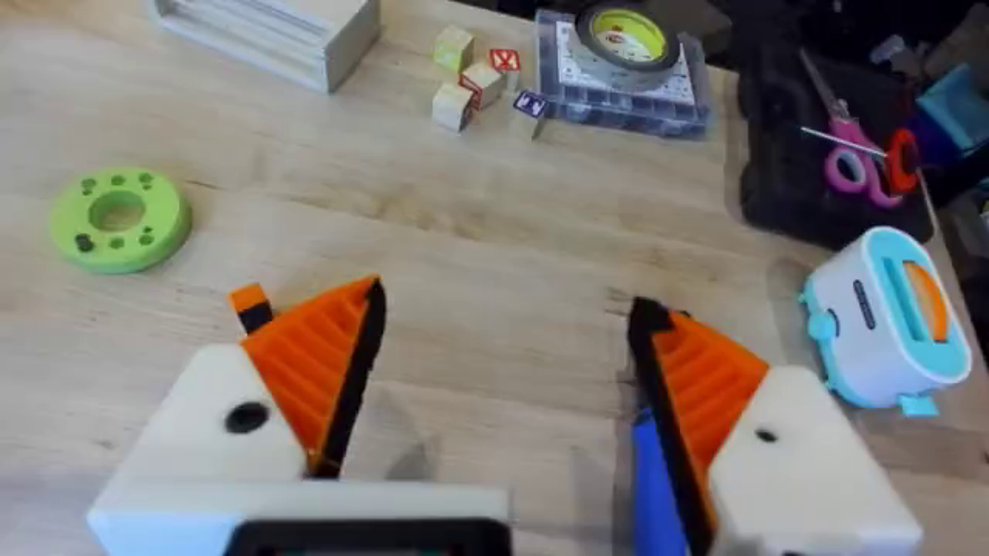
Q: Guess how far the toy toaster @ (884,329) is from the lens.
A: About 42.6 cm.
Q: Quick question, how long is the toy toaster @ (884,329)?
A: Maybe 14.0 cm.
